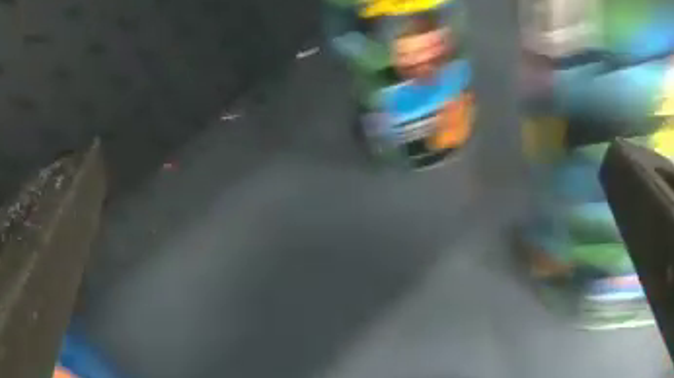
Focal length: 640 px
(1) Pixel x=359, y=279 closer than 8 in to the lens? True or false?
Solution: False
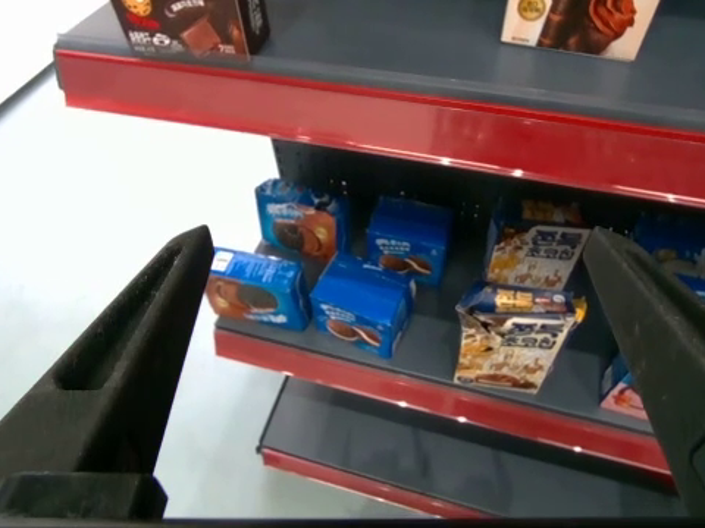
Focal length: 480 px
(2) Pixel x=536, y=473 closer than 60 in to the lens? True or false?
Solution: True
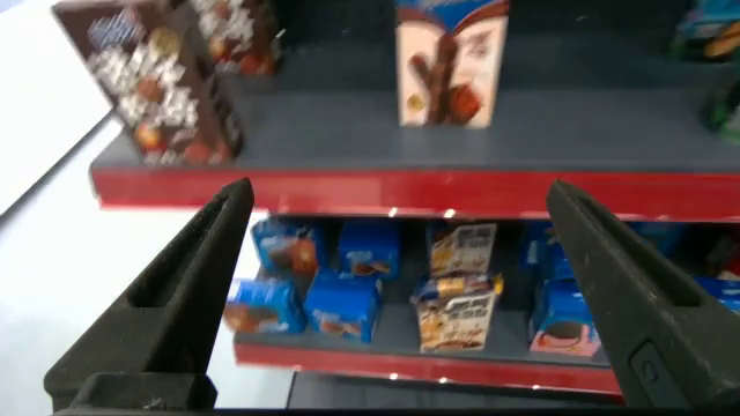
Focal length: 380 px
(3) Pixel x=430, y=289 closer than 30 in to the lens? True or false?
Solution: True
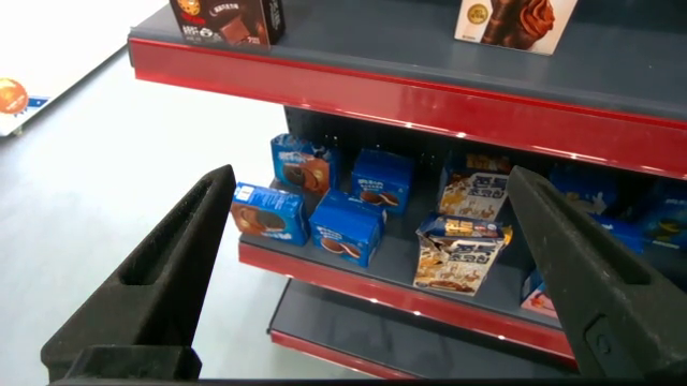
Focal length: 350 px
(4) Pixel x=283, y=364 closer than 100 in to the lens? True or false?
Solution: True
